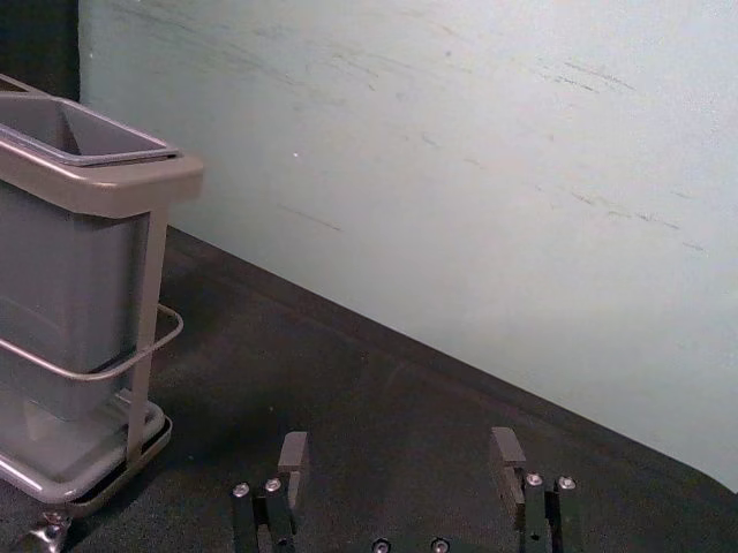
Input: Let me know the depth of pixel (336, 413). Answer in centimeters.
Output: 31.1 cm
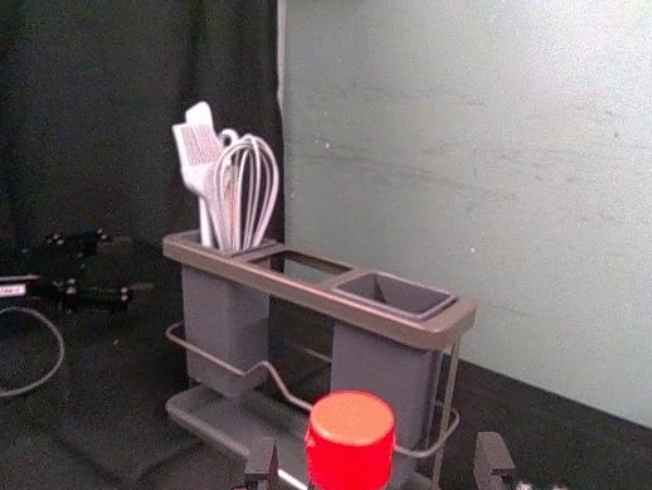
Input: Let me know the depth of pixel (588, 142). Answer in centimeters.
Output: 69.5 cm
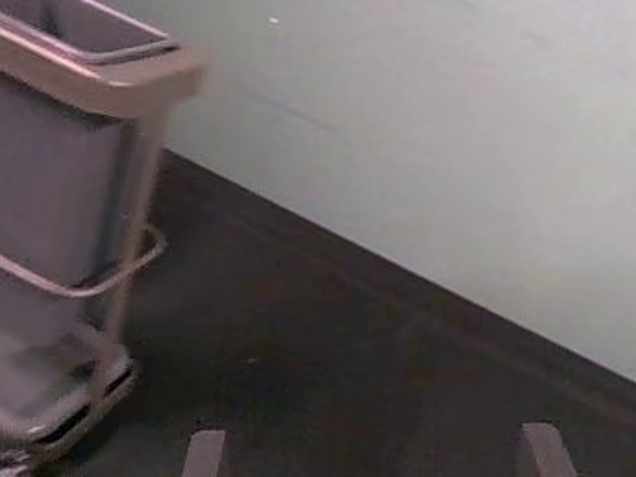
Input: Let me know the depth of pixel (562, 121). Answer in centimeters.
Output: 71.6 cm
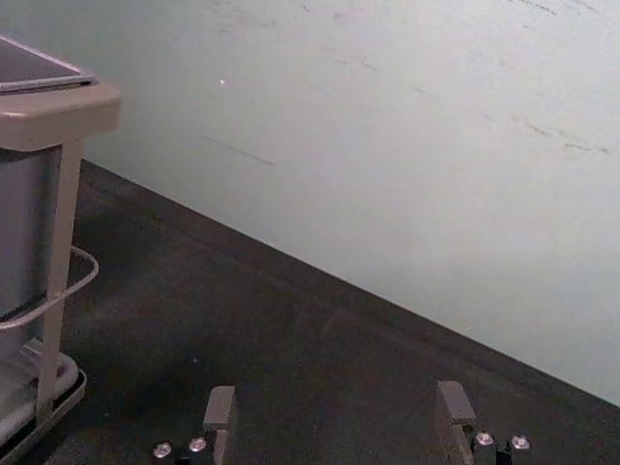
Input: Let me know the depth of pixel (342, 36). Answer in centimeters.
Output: 64.2 cm
